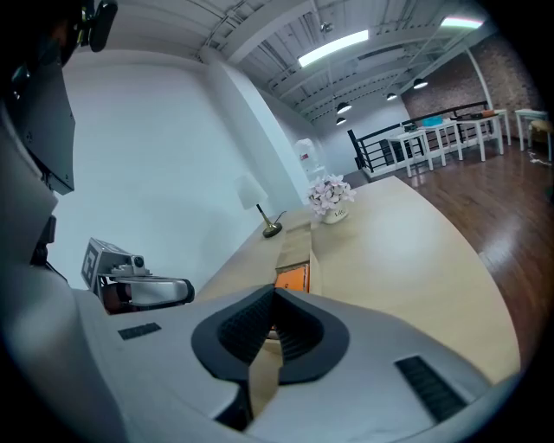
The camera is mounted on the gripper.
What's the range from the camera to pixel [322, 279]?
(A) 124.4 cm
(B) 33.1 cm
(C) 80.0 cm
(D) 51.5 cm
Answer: (B) 33.1 cm
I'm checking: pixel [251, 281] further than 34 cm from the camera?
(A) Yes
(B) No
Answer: (A) Yes
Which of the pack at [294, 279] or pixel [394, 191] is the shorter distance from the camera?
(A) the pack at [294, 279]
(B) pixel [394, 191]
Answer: (A) the pack at [294, 279]
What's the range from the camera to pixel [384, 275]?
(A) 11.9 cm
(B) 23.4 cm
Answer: (B) 23.4 cm
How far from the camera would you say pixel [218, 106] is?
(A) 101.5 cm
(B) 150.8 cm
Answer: (A) 101.5 cm
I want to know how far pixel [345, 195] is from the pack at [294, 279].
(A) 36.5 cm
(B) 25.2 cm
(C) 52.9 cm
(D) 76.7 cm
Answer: (A) 36.5 cm
